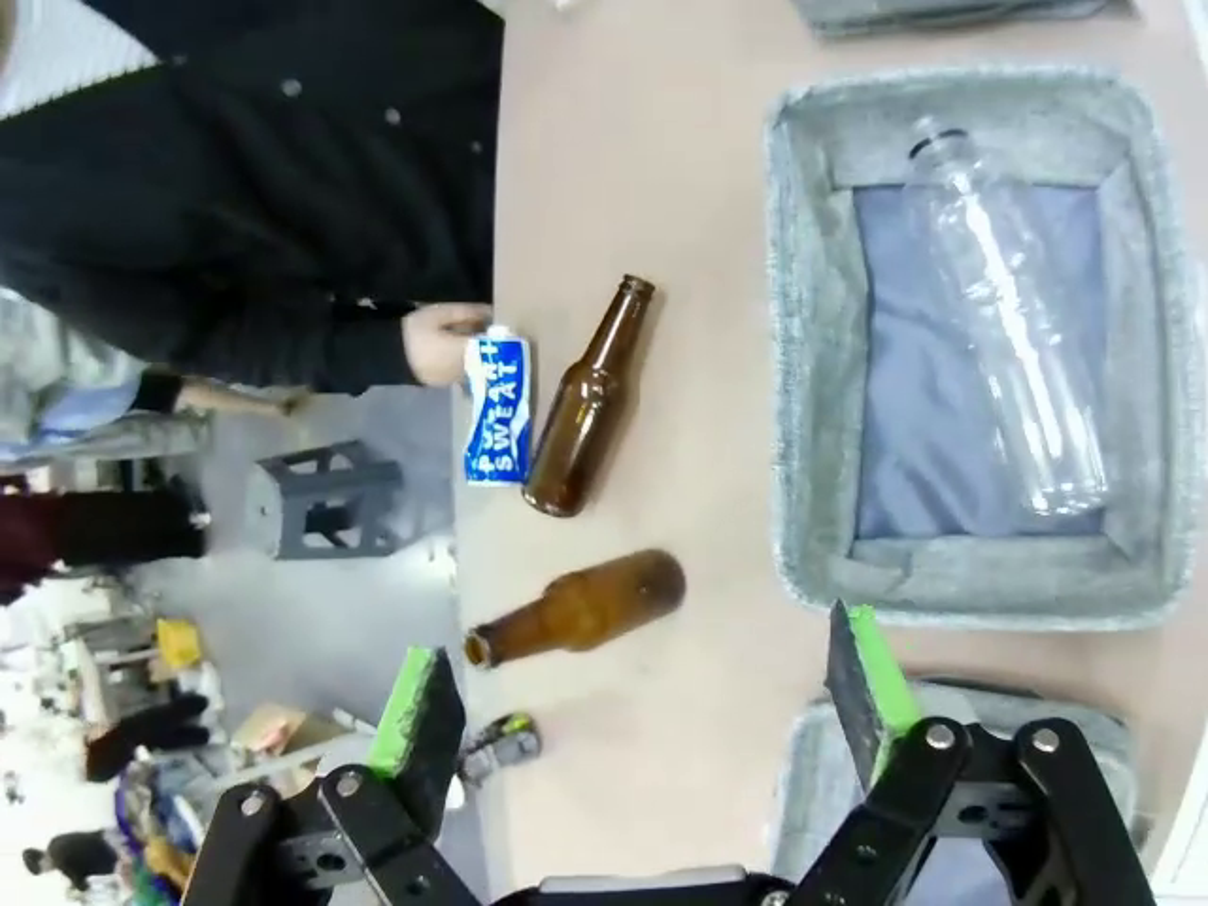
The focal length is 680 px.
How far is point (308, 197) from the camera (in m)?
0.535
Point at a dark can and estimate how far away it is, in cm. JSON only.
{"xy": [501, 750], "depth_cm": 58.1}
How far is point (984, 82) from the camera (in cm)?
28.3
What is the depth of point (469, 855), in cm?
209.0
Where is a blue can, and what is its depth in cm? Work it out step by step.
Location: (495, 408)
Endpoints: (497, 486), (503, 328)
Size in pixels = sqrt((503 - 497)^2 + (486 - 328)^2) = 158 px
Physical size ≈ 13.2 cm
Depth = focal length * physical size / size in pixels = 680 * 13.2 / 158 = 56.8 cm
